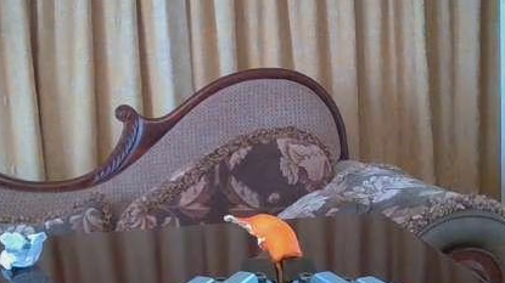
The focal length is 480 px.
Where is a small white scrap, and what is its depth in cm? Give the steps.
Position in the image: (21, 252)
Edges: (3, 250), (41, 250)
Size in the image = 41 − 3 = 38 px
Actual size ≈ 3.5 cm
Distance = focal length × actual size / size in the image = 480 × 3.5 / 38 = 44.2 cm
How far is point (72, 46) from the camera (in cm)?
219.4
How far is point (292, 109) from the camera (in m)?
1.725
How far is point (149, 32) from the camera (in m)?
2.195
